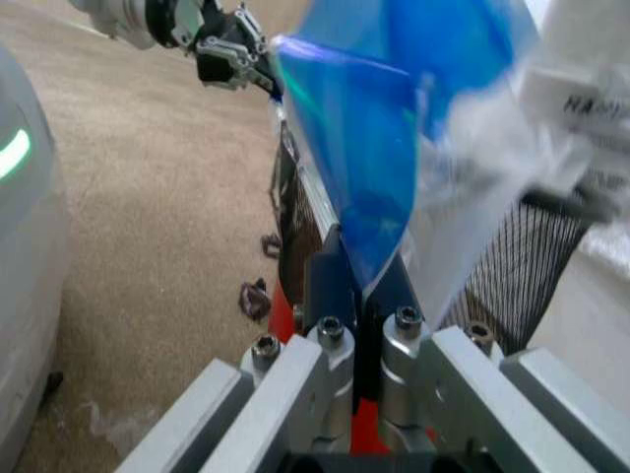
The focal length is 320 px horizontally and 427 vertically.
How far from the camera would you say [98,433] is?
294mm

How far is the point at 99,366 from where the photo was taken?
0.344m

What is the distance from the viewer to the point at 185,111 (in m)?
1.130

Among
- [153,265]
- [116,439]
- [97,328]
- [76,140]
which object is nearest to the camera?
[116,439]

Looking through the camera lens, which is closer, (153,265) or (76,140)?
(153,265)

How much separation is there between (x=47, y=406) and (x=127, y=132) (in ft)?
2.213

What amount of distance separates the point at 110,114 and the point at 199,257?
0.596m

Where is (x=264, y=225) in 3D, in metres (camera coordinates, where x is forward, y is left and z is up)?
(0.679, 0.101, 0.021)

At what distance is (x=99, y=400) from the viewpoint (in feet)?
1.038

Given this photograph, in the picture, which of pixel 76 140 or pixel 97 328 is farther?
pixel 76 140

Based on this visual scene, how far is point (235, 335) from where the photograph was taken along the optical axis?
0.429 m

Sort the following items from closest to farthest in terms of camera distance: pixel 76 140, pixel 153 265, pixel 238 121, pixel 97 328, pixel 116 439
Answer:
pixel 116 439 → pixel 97 328 → pixel 153 265 → pixel 76 140 → pixel 238 121

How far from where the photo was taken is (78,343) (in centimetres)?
35.8

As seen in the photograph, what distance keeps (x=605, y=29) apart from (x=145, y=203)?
72.7 cm

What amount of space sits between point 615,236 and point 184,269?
0.569 m

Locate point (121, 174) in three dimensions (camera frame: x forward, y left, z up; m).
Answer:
(0.667, 0.398, 0.100)

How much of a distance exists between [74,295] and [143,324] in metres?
0.095

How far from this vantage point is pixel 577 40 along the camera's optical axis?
1.311 ft

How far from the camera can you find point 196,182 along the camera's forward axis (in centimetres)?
74.6

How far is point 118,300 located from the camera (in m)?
0.419

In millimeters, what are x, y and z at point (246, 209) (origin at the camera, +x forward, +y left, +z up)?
(711, 145, 48)

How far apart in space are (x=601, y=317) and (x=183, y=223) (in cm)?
65.0

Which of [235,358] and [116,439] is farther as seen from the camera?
[235,358]
